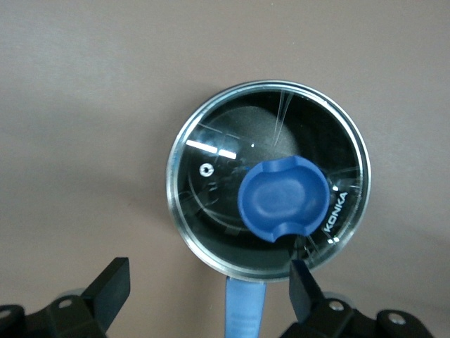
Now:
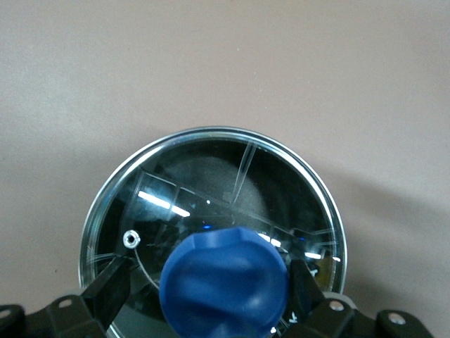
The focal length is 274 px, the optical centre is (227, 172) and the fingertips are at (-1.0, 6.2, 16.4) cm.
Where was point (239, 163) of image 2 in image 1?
[276, 111]
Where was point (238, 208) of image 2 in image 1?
[277, 149]
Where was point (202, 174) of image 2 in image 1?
[245, 123]
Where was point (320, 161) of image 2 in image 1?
[346, 106]
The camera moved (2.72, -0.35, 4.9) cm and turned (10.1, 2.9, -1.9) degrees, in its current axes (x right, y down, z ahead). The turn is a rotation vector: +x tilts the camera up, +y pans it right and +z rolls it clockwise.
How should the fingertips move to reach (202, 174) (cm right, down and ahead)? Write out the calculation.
Match in image 1: (245, 123)
Lens distortion: small
With the camera's turn undone = (245, 123) rotated by (-10.1, -2.9, 1.9) degrees = (232, 172)
Shift in x = 232 - 202 = 30 px
Pixels from centre = 232 - 227 = 5 px
Depth = (focal length * move right - pixels from centre * move ahead) / shift = (274 * 2.72 - 5 * 4.9) / 30 = (745.28 - 24.5) / 30 = 720.78 / 30 = 24.0 cm
Right of the camera: about -2.1 cm
Down from the camera: about 0.3 cm
From the fingertips = (right, down, depth) - fingertips = (-2.1, 0.3, 24.0) - (-1.0, 6.2, 16.4) = (-1.1, -5.9, 7.6) cm
If I closed now, would that point be between the fingertips? no
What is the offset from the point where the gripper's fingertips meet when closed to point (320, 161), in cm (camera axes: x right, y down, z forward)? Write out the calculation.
Match in image 1: (346, 106)
Lens distortion: small
With the camera's turn undone = (346, 106) rotated by (-10.1, -2.9, 1.9) degrees = (328, 160)
Shift in x = 328 - 320 = 8 px, too small to triangulate
Depth: about 27.0 cm
Right of the camera: about 9.3 cm
Down from the camera: about -1.0 cm
From the fingertips = (right, down, depth) - fingertips = (9.3, -1.0, 27.0) - (-1.0, 6.2, 16.4) = (10.3, -7.2, 10.6) cm
If I closed now, would that point be between the fingertips? no
